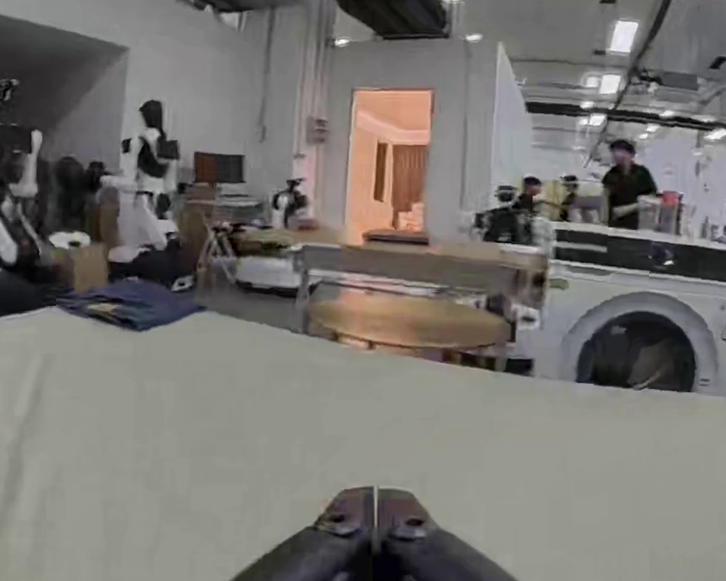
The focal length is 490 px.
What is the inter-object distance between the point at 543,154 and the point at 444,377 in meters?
8.10

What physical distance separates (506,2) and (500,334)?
8.44m

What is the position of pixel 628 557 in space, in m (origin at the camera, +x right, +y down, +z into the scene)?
(0.242, 0.247, 0.365)

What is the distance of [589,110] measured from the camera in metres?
7.49

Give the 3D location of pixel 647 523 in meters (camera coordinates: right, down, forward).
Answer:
(0.291, 0.242, 0.412)

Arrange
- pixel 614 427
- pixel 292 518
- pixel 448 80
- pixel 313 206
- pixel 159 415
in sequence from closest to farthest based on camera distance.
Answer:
pixel 292 518 < pixel 159 415 < pixel 614 427 < pixel 448 80 < pixel 313 206

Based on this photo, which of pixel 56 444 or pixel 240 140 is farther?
pixel 240 140

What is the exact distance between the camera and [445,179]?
6132 mm

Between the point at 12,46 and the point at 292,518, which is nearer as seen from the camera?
the point at 292,518

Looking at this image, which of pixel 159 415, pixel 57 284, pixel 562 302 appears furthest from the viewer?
pixel 57 284

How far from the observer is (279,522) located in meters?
0.41

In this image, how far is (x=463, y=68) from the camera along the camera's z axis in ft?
19.11

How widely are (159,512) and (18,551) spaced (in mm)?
137

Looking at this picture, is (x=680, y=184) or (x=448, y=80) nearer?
(x=448, y=80)

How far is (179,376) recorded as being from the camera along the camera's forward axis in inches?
28.64

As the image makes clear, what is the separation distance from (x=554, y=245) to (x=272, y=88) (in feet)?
18.51

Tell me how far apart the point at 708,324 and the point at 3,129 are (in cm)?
344.0

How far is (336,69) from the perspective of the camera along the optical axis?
633.3cm

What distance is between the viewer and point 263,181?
6.17 m

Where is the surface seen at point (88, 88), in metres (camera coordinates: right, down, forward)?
(-3.015, -2.187, 4.532)

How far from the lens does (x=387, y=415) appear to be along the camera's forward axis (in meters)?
0.68

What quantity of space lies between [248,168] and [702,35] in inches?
324.05

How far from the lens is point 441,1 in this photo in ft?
18.11
